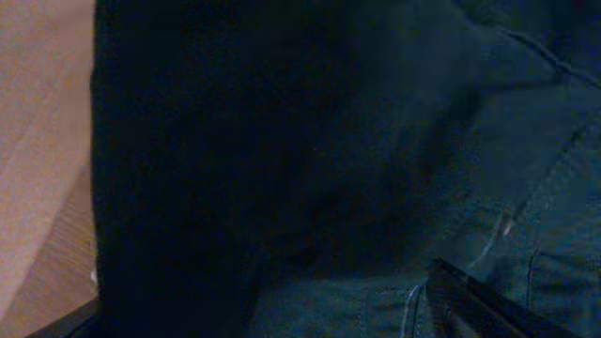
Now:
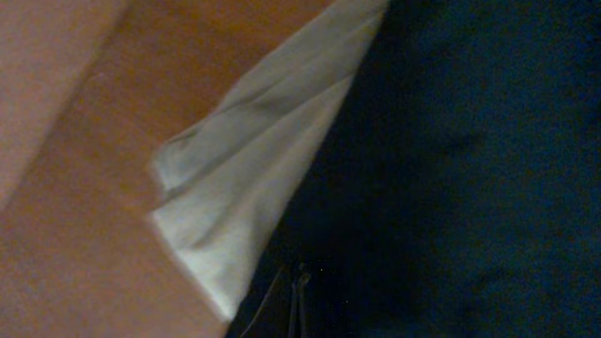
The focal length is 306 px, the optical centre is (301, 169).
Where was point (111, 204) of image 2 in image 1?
[74, 303]
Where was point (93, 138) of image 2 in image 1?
[62, 257]
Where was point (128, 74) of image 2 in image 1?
[84, 208]
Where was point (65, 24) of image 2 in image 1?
[40, 184]
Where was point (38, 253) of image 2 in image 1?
out of view
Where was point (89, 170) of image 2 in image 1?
[59, 280]
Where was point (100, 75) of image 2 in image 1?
[67, 211]
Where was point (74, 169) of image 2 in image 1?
[49, 281]
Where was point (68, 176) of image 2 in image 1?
[45, 287]
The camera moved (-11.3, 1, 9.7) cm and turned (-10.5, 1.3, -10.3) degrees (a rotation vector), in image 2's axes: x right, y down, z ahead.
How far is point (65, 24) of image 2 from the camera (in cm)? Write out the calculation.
In image 1: (40, 184)
Lens distortion: small
With the camera's turn undone = (40, 184) rotated by (10.5, -1.3, 10.3) degrees = (28, 78)
Disparity in y = 78 - 24 = 54 px
Pixels from centre = 78 - 169 = -91 px
Depth = (focal length * move down - pixels from centre * move ahead) / disparity = (306 * 1 - (-91) * 9.7) / 54 = (306 - (-882.7)) / 54 = 1188.7 / 54 = 22.0 cm
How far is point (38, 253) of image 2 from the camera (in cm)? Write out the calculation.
In image 1: out of view, so can't triangulate
Depth by eye: about 21.2 cm
